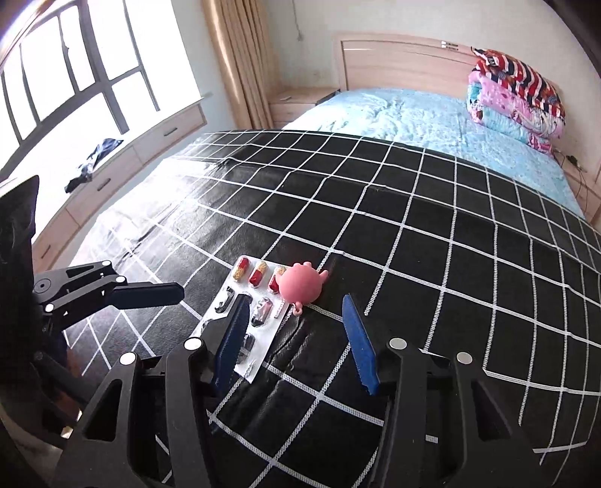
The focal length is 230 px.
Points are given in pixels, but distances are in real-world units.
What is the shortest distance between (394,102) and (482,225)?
4.511ft

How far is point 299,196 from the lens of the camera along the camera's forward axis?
9.51 inches

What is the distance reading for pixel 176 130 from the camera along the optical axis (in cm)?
122.9

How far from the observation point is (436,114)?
96.6 cm

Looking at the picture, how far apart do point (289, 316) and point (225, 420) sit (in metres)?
0.09

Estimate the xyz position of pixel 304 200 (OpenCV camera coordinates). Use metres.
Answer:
(0.004, -0.046, 0.235)

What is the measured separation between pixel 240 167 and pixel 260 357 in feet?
0.85

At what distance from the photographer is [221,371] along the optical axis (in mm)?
69

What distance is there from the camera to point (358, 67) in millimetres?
1368

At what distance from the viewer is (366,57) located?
127.2 cm

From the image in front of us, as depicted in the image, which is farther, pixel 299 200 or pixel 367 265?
pixel 299 200

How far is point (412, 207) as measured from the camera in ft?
0.67

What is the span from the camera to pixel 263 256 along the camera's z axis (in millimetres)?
194

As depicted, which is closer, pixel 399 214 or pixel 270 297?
pixel 270 297

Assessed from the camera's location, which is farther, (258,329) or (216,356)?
(258,329)

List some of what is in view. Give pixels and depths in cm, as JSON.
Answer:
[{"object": "pack", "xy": [262, 313], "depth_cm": 15.5}, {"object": "pig", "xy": [300, 287], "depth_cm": 14.6}]

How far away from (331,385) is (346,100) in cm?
157.2

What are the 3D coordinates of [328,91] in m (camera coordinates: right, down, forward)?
(0.226, -1.260, 1.582)
